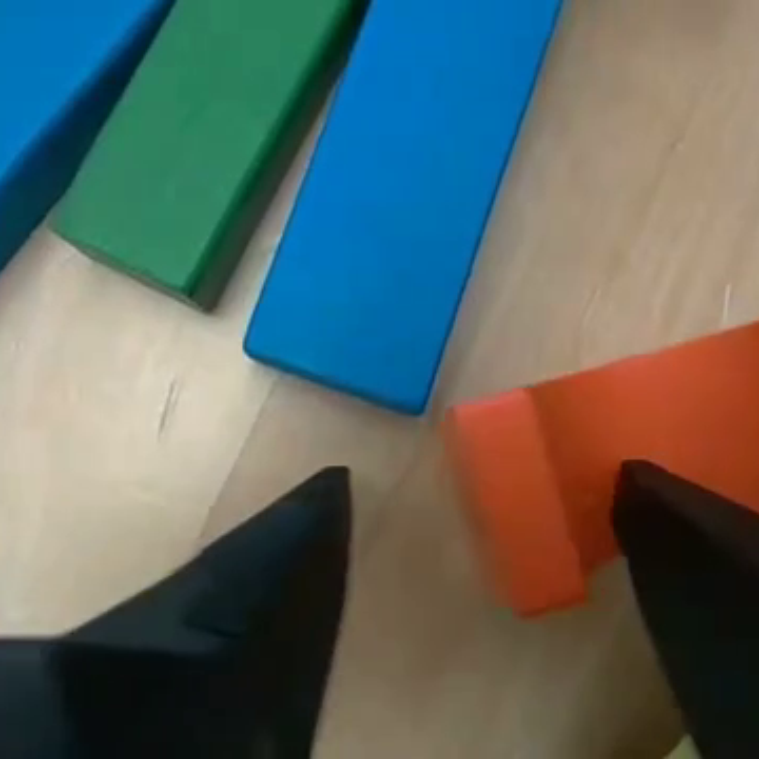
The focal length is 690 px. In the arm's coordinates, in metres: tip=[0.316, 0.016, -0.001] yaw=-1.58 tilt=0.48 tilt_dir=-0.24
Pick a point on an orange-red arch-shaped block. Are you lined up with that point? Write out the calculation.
Orange-red arch-shaped block: pixel (688, 441)
Where the gripper would land: (479, 505)
Offset right in the image ≈ 0.030 m
Offset up in the image ≈ 0.010 m
Image right, in the arm's axes = (cos(yaw), sin(yaw)) = (cos(-1.58), sin(-1.58)) = (-0.009, -1.000)
Image up, in the arm's axes = (-sin(yaw), cos(yaw)) = (1.000, -0.009)
Move = offset right × image right + offset up × image up = 0.030 × (-0.009, -1.000) + 0.010 × (1.000, -0.009) = (0.010, -0.030) m
New position = tip + move = (0.316, 0.016) + (0.010, -0.030) = (0.326, -0.014) m
Length of the move = √(0.010² + (-0.030)²) = 0.032 m
Lined up (within 0.02 m)? 0.032 ≥ 0.02, so no
